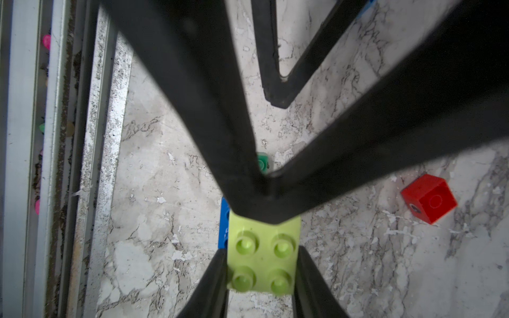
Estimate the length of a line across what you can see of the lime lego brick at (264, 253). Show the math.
Actual size ≈ 3.3 cm
Opposite edges: (227, 251), (297, 256)
Size in pixels = sqrt((297 - 227)^2 + (256 - 251)^2) = 70 px
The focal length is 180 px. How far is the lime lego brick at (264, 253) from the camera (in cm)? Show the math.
Distance from the camera = focal length * actual size / size in pixels = 180 * 3.3 / 70 = 8.5 cm
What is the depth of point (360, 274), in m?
0.206
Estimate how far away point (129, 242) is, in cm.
18.4
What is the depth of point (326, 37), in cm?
8.4
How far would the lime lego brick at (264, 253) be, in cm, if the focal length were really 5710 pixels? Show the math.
Distance from the camera = focal length * actual size / size in pixels = 5710 * 3.3 / 70 = 269.2 cm
